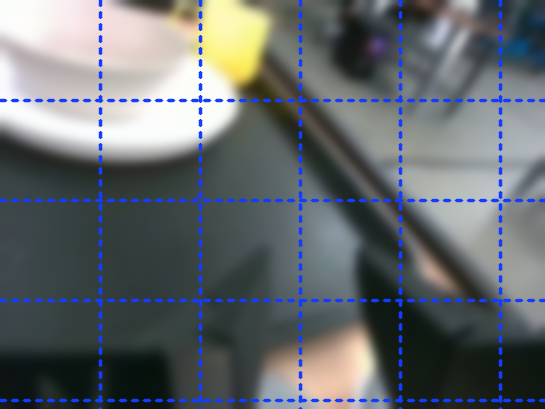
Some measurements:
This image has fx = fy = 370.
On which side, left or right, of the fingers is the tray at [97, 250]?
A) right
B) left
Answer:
B
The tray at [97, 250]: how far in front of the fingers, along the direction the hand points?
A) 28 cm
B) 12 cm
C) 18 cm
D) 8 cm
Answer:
B
